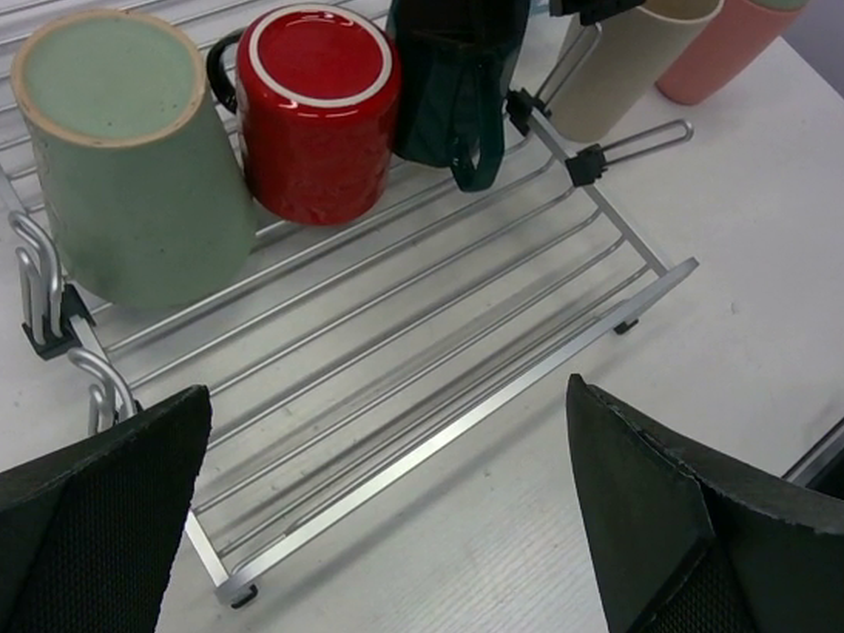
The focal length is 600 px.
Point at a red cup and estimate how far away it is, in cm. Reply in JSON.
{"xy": [315, 94], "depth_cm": 28.2}
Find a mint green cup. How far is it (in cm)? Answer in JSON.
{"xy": [148, 199], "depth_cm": 25.2}
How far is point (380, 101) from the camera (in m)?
0.293
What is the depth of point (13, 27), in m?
0.418
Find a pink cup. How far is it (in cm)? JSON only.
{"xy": [744, 30], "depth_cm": 44.5}
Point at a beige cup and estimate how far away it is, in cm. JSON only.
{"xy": [645, 37], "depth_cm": 37.4}
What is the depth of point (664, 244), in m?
0.458
